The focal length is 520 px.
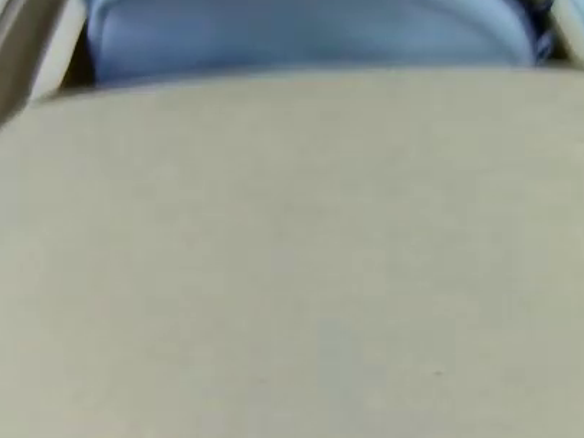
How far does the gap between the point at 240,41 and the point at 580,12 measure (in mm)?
538

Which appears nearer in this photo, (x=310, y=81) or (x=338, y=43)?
(x=310, y=81)

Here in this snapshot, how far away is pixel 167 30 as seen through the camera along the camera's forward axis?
0.209 meters

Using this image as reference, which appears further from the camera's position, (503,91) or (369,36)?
(369,36)

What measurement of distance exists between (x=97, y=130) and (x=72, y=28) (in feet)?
0.278

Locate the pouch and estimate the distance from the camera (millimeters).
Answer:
(303,19), 207 millimeters

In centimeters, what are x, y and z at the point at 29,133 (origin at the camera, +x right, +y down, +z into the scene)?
(-9.3, -3.2, 16.9)

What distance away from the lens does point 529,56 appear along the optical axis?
199 mm

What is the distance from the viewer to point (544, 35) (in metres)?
0.205

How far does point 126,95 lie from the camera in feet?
0.612

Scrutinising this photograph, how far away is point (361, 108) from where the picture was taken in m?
0.164

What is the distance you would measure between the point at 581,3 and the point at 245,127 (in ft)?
1.976

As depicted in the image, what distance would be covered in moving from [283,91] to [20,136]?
9.5 centimetres

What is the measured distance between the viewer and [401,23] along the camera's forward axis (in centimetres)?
20.5

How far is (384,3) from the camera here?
0.202m

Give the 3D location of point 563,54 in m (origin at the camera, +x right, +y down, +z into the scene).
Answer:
(0.116, -0.074, 0.198)

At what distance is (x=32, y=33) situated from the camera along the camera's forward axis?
25.2 cm
